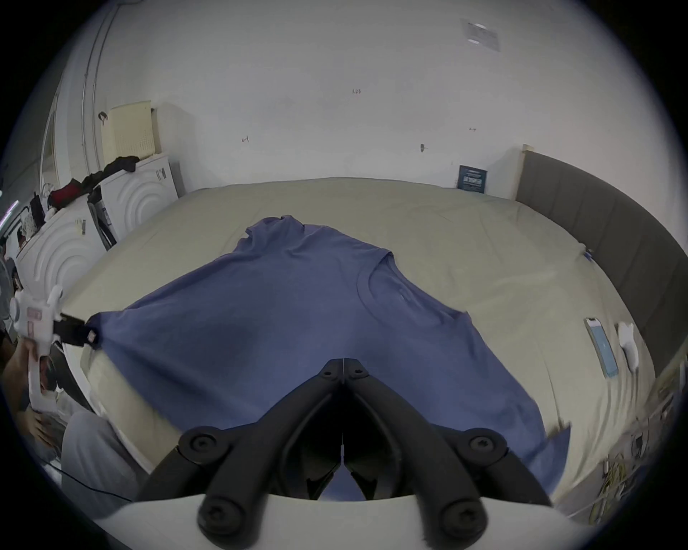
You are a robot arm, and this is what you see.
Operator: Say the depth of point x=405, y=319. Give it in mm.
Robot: 264 millimetres
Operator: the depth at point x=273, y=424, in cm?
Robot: 5.4 centimetres
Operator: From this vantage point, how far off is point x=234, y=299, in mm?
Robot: 295 millimetres
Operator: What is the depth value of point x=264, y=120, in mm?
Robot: 842 millimetres
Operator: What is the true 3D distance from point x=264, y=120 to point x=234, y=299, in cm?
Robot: 106.7 centimetres
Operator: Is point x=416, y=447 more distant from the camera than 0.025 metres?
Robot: yes
